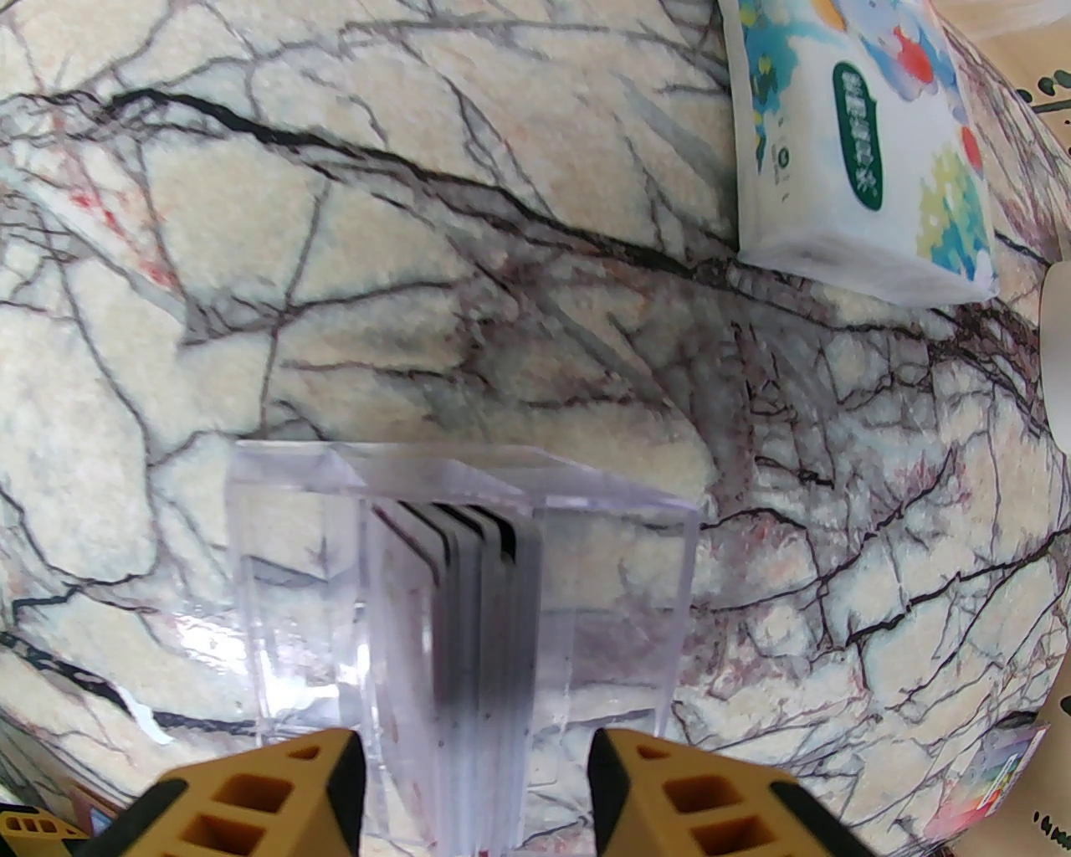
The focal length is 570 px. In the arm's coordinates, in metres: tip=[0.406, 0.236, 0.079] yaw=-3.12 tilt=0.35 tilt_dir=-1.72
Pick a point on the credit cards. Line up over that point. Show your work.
Credit cards: pixel (469, 601)
Going straight down, the gripper lands at: (494, 687)
Error right in the image ≈ -0.005 m
Error up in the image ≈ 0.019 m
Image right, in the arm's axes = (cos(yaw), sin(yaw)) = (cos(-3.12), sin(-3.12)) = (-1.000, -0.022)
Image up, in the arm's axes = (-sin(yaw), cos(yaw)) = (0.022, -1.000)
Move = error right × image right + error up × image up = -0.005 × (-1.000, -0.022) + 0.019 × (0.022, -1.000) = (0.005, -0.019) m
Target = tip + move = (0.406, 0.236) + (0.005, -0.019) = (0.411, 0.217) m
Distance to move = √(0.005² + (-0.019)²) = 0.01965 m
Lined up before moving (within 0.02 m)? 0.01965 < 0.02, so yes
